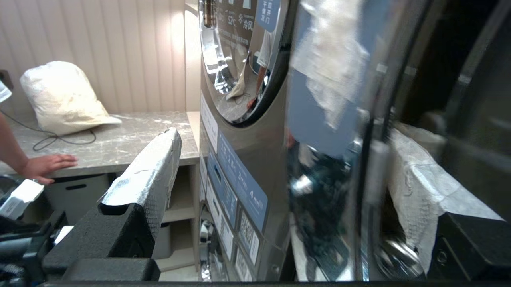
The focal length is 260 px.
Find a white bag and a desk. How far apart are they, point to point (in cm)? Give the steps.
White bag: at (64, 95), depth ≈ 114.6 cm
Desk: at (120, 148), depth ≈ 118.4 cm
Difference in the image plane ≈ 32.7 cm
Depth difference = 118.4 - 114.6 = 3.8 cm
Total distance = sqrt(difference in the image plane^2 + depth difference^2) = sqrt(32.7^2 + 3.8^2) = 32.9 cm
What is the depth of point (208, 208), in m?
0.931
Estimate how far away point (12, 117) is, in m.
1.285
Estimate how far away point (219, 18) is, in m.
0.612
